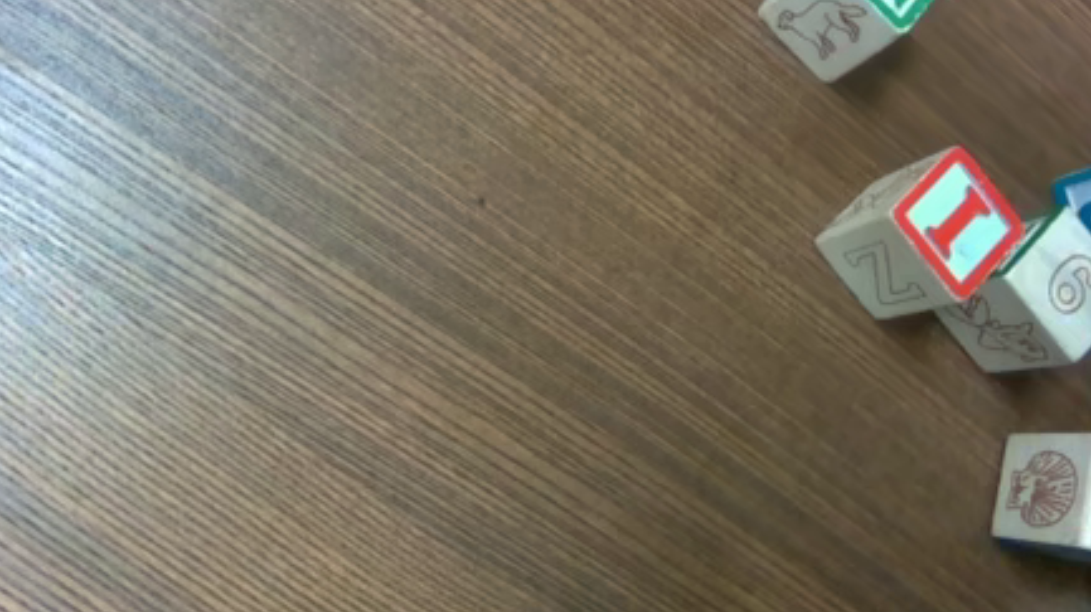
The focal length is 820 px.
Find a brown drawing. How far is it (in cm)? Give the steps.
Pixel: (1044, 484)
Opposite edges: (1023, 517), (1068, 459)
Apparent size = sqrt((1068 - 1023)**2 + (517 - 459)**2) = 73 px
True size ~ 1.9 cm
Distance from the camera = focal length * true size / apparent size = 820 * 1.9 / 73 = 21.3 cm
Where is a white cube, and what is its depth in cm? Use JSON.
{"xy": [1026, 326], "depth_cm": 21.0}
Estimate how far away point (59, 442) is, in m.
0.181
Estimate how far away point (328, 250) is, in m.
0.198
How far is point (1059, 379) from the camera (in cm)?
24.1
